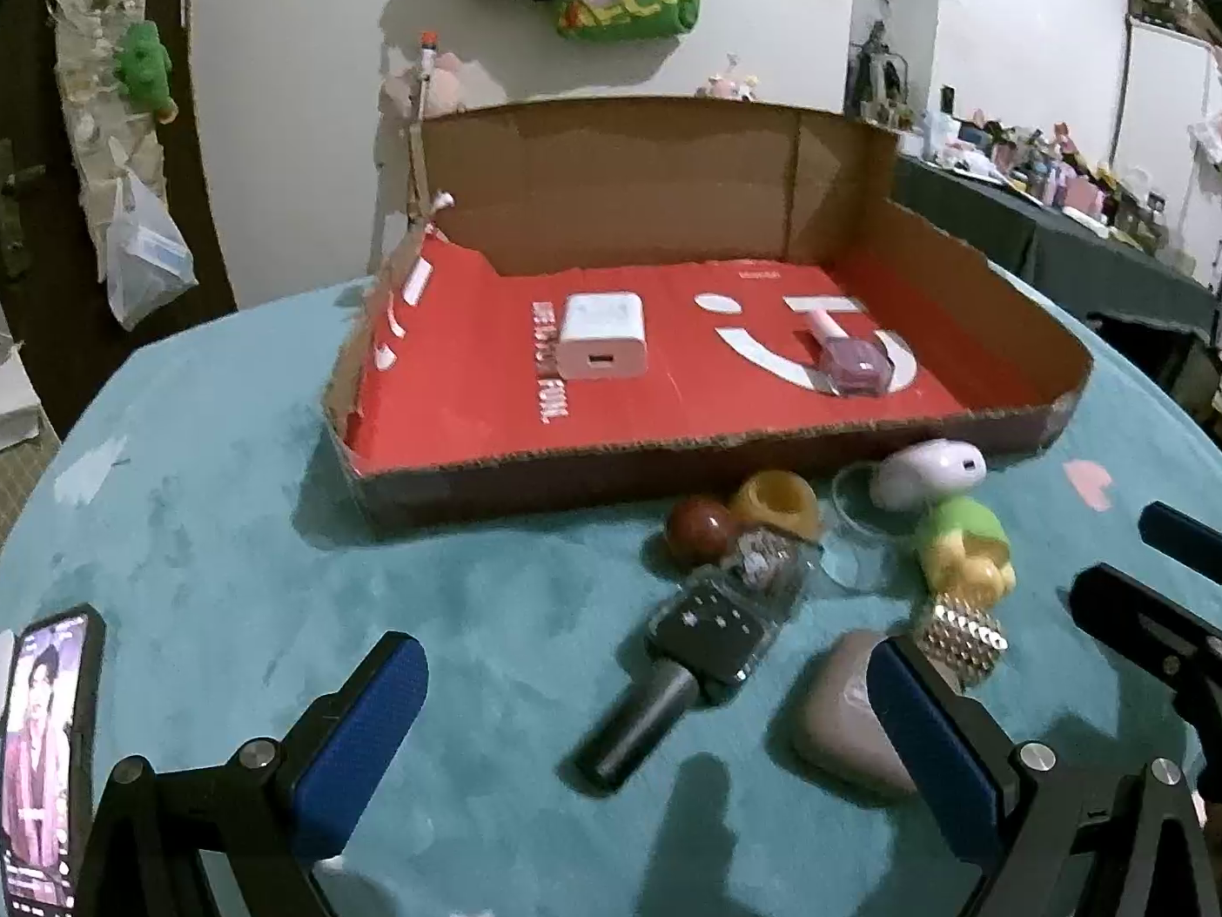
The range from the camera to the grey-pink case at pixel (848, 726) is 13.3 cm.
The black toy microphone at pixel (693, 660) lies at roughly 14.9 cm from the camera.
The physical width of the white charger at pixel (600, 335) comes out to 4.3 cm.
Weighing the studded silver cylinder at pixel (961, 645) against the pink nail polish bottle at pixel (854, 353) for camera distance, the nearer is the studded silver cylinder.
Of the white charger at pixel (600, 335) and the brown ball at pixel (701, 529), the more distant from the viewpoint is the white charger.
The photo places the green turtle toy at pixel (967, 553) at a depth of 16.8 cm.
